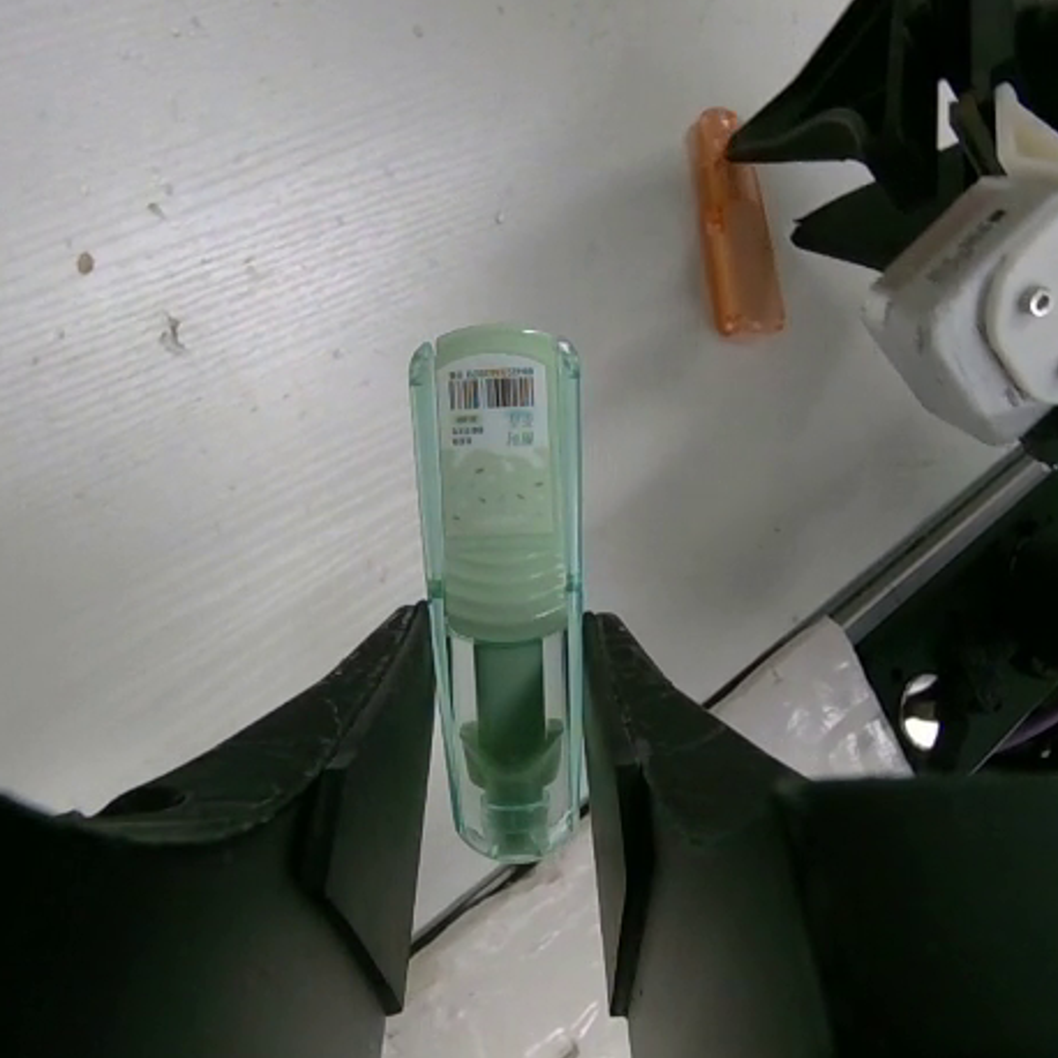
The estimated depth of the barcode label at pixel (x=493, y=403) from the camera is 0.14 meters.
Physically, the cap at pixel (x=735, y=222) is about 0.08 meters in length.
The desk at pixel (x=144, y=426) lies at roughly 0.24 meters from the camera.
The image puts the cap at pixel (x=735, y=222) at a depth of 0.32 meters.
